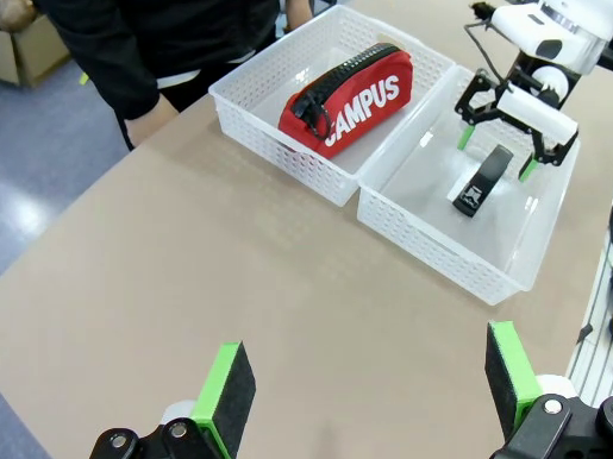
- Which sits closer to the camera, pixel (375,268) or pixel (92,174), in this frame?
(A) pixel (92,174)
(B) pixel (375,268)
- (B) pixel (375,268)
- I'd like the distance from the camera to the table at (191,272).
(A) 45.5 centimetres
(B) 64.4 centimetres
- (A) 45.5 centimetres
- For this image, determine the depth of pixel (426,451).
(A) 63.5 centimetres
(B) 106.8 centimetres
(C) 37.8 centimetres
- (C) 37.8 centimetres
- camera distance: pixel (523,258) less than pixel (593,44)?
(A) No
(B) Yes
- (A) No
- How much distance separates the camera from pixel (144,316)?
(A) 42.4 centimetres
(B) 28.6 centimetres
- (A) 42.4 centimetres
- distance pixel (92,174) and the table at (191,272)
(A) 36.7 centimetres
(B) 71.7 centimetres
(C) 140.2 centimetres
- (C) 140.2 centimetres
